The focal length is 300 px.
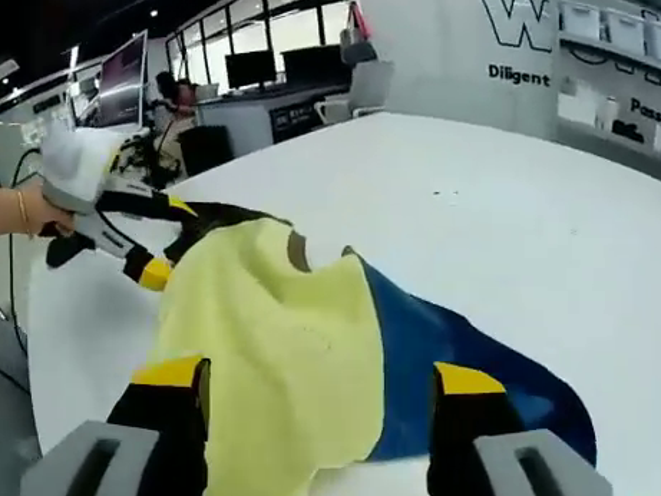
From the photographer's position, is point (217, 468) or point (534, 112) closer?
point (217, 468)

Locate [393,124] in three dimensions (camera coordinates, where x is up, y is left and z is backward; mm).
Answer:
(396, -208, -902)

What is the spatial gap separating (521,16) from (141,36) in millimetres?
2558

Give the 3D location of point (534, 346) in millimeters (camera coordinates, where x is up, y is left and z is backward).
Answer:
(-87, -175, -208)

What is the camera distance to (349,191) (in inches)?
18.96

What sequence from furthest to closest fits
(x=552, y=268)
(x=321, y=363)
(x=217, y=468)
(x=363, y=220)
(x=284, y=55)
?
(x=284, y=55), (x=363, y=220), (x=552, y=268), (x=321, y=363), (x=217, y=468)

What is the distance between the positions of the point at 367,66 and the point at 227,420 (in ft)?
7.975

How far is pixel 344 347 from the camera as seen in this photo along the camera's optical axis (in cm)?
23.1

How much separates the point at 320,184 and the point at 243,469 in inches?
17.51

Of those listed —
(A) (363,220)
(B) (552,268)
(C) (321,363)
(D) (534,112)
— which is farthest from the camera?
(D) (534,112)

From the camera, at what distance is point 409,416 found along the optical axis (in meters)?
0.176

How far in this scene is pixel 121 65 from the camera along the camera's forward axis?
51.8 centimetres

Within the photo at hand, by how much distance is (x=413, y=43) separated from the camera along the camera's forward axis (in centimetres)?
199.4

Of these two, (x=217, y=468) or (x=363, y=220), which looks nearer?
(x=217, y=468)

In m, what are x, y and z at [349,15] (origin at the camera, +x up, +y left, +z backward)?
(1.972, -0.191, -2.012)

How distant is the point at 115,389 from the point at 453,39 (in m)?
2.790

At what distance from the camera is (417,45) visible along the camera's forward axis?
1.985m

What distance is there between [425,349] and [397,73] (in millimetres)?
2565

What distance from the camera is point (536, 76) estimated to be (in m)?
1.683

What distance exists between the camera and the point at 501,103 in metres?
0.863

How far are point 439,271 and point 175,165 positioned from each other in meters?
3.331

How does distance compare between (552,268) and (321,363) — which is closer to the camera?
(321,363)

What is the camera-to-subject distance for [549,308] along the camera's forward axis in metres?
0.236
